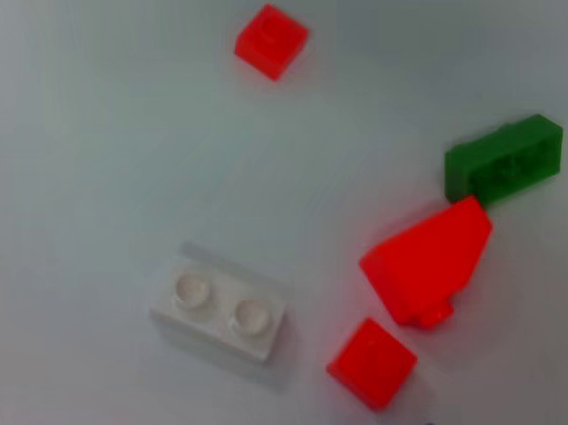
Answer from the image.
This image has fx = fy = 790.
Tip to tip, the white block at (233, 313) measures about 3 centimetres.
